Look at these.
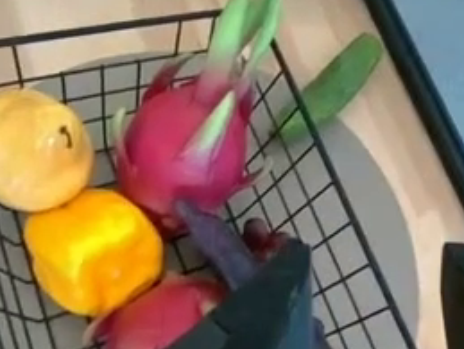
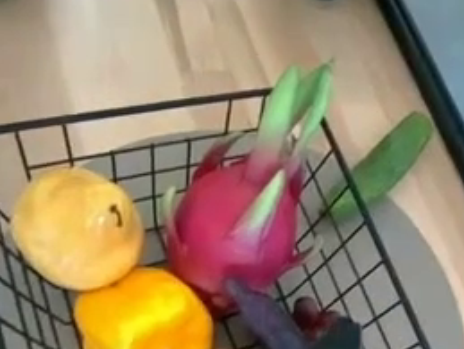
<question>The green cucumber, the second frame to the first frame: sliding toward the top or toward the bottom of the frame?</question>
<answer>toward the top</answer>
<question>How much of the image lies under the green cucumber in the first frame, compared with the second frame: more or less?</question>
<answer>more</answer>
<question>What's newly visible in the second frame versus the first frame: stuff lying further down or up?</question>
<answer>up</answer>
